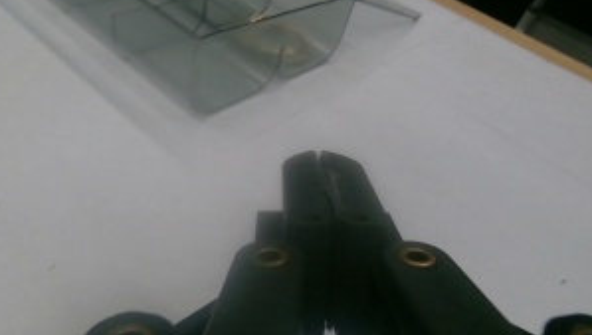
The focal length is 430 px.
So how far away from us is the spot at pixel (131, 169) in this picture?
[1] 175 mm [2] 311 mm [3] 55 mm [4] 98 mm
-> 1
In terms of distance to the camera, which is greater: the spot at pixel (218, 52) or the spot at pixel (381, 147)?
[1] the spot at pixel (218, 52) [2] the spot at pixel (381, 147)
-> 2
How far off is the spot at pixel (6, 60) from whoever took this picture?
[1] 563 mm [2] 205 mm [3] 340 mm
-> 2
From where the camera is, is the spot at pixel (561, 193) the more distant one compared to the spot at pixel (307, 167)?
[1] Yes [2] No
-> 1
